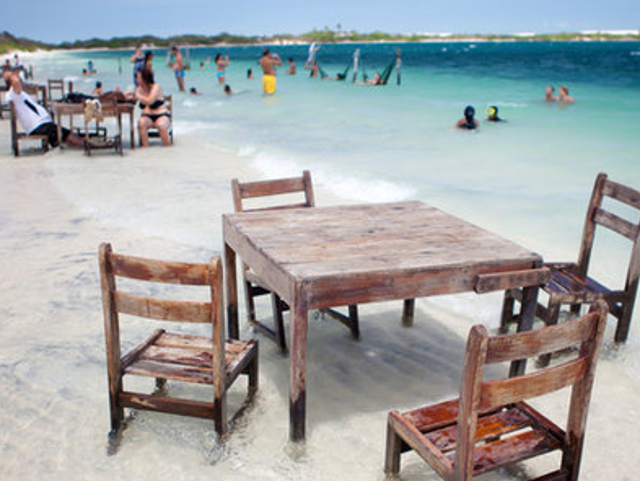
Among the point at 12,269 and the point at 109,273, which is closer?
the point at 109,273

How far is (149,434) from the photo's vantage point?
127 inches

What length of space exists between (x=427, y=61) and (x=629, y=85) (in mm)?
37756

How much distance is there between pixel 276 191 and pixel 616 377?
262 centimetres

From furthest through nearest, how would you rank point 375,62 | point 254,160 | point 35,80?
point 375,62 > point 35,80 > point 254,160

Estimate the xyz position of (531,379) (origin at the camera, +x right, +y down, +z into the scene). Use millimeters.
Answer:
(767, 501, 2126)

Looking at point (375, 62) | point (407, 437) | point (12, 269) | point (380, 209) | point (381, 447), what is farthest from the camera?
point (375, 62)

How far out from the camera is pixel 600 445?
3094mm

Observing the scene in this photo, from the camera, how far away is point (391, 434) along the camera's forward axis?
273 cm

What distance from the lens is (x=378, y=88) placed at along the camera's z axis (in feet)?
100

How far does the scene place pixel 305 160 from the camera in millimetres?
11936

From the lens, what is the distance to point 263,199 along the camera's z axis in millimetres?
8551

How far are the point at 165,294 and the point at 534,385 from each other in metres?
3.57

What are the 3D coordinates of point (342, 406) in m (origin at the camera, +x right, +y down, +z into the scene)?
(0.14, 0.96, 3.47)

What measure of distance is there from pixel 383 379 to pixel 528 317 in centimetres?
103

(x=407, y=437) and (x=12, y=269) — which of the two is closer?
(x=407, y=437)

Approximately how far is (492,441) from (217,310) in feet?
4.30

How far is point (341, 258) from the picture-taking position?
118 inches

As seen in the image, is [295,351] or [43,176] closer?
[295,351]

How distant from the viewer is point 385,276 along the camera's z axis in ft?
9.33

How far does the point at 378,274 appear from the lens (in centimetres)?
283

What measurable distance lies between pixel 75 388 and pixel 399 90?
27769 millimetres

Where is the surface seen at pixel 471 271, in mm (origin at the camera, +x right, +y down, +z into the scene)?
(759, 155, 2975)
